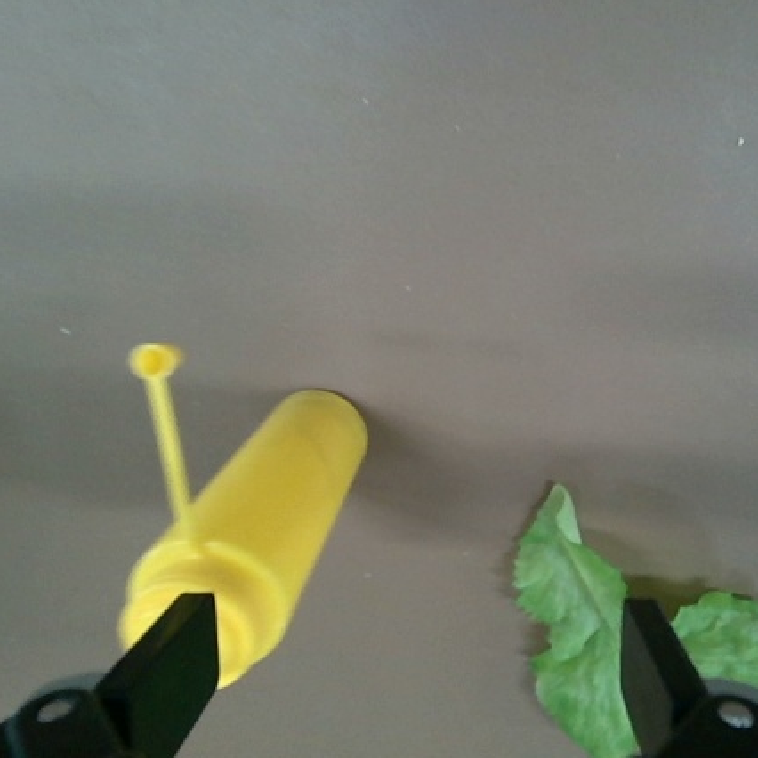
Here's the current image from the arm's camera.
Q: Find: distance between gripper tips and the yellow squeeze bottle.
A: 6.8 centimetres
Q: Gripper-to-leaf at (728, 634) alignment offset, please.
A: 14.2 centimetres to the right and 9.7 centimetres down
Q: How far forward until the jaws are level with the leaf at (728, 634)?
A: 16.8 centimetres
